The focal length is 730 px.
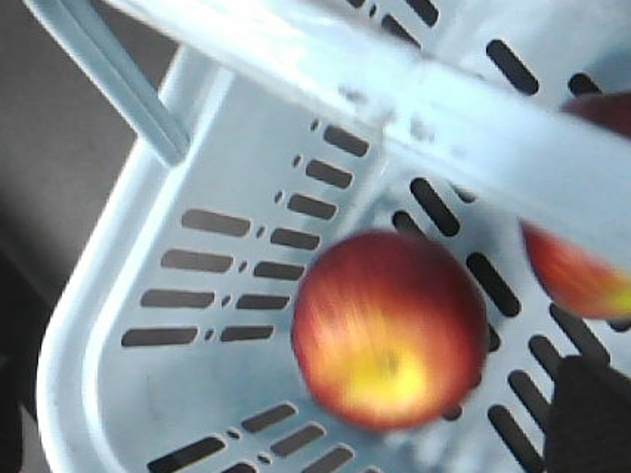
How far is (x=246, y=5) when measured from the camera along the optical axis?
0.128m

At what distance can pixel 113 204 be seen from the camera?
239 millimetres

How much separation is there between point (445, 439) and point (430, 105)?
25.4 centimetres

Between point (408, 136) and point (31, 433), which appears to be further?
point (31, 433)

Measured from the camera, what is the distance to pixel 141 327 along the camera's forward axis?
26.2 cm

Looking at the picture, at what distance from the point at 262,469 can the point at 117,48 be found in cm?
16.9

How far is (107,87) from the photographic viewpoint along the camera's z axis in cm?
19.4

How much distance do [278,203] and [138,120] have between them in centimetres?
9.5

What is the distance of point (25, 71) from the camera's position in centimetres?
48.1

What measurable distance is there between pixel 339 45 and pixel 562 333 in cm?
24.1

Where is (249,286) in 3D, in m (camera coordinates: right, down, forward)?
(-0.027, 0.021, 0.306)

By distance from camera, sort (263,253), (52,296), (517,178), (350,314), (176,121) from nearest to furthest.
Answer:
(517,178) → (176,121) → (350,314) → (263,253) → (52,296)

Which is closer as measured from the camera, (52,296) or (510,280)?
(510,280)

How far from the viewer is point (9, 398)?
11.3cm

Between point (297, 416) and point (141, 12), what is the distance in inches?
8.95

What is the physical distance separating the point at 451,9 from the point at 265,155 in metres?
0.117

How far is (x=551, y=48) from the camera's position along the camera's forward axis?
13.34 inches

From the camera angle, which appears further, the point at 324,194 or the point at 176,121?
the point at 324,194

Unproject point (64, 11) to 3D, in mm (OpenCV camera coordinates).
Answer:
(-59, -53, 171)

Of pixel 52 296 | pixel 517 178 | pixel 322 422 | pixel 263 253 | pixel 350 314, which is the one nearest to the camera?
pixel 517 178

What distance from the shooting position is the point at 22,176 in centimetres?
47.0

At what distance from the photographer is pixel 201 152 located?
0.800 feet

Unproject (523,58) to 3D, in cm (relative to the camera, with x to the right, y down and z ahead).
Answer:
(9.7, -8.3, 34.3)
